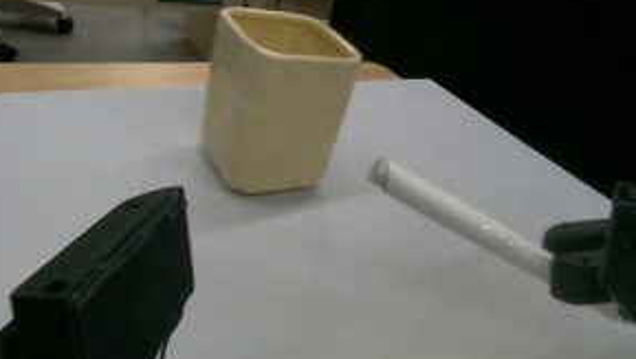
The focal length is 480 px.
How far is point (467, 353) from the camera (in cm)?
27.9
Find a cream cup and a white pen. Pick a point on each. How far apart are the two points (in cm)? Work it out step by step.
Cream cup: at (278, 95), depth: about 29.2 cm
White pen: at (452, 214), depth: about 19.0 cm
Difference in the image plane: about 10.5 cm
Depth difference = 29.2 - 19.0 = 10.2 cm
Straight-line distance = sqrt(difference in the image plane^2 + depth difference^2) = sqrt(10.5^2 + 10.2^2) = 14.6 cm
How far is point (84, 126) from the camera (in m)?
0.353
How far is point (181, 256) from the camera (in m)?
0.087
